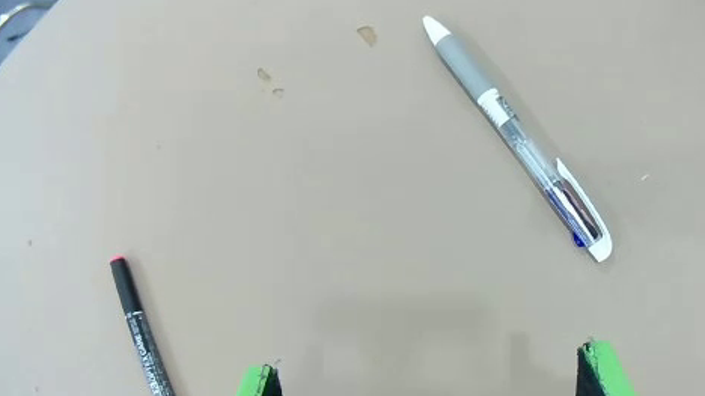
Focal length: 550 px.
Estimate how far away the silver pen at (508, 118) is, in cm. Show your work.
Physical size ~ 13.7 cm
Opposite edges: (436, 20), (608, 255)
Size in the image = sqrt((608 - 436)**2 + (255 - 20)**2) = 291 px
Depth = focal length * physical size / size in the image = 550 * 13.7 / 291 = 25.9 cm
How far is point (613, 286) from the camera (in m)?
0.235
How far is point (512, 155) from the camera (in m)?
0.249
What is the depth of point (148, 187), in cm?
27.9
